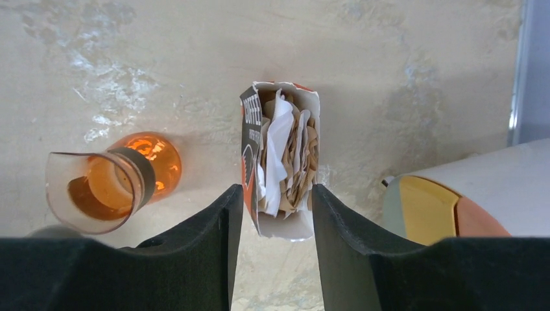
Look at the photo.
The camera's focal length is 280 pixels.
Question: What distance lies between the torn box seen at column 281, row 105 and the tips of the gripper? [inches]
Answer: The gap is 3.7 in.

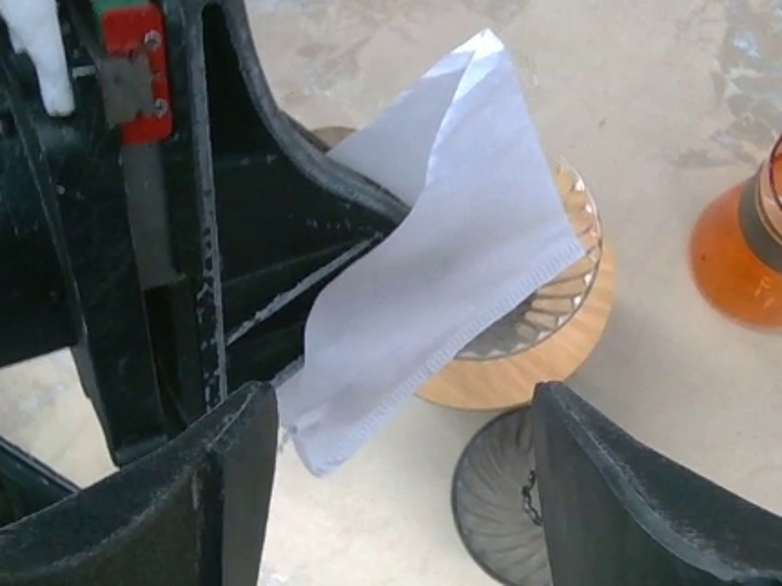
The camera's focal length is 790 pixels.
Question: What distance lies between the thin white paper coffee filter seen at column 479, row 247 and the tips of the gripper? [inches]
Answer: The gap is 2.8 in.

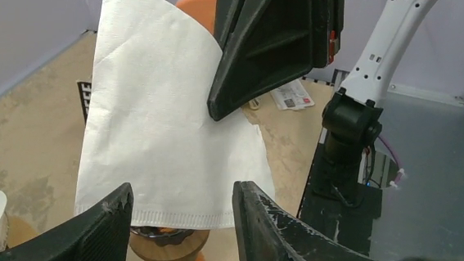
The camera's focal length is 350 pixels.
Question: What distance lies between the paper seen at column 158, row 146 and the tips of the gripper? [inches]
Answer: The gap is 1.2 in.

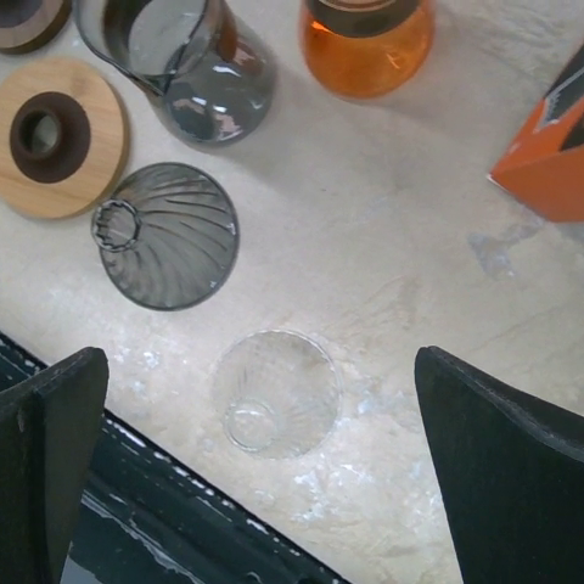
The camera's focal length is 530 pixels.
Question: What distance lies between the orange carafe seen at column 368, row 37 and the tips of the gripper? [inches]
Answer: The gap is 8.5 in.

